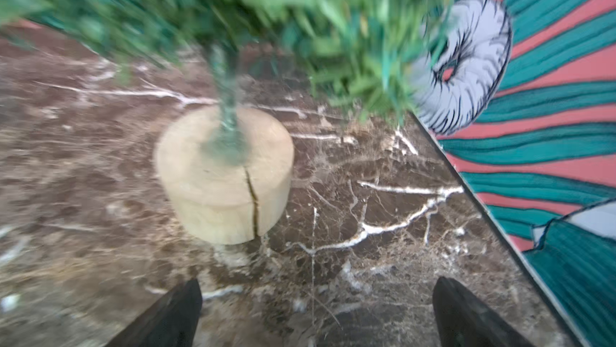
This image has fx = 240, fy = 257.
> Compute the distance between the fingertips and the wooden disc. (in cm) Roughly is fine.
9
